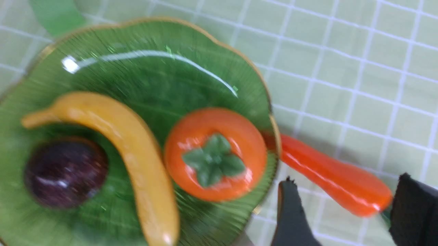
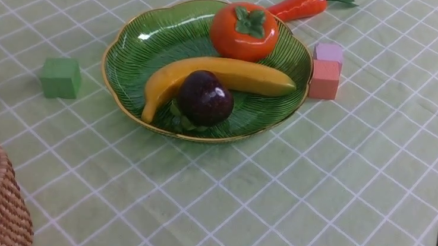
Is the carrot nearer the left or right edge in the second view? right
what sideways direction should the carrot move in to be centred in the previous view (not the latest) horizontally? left
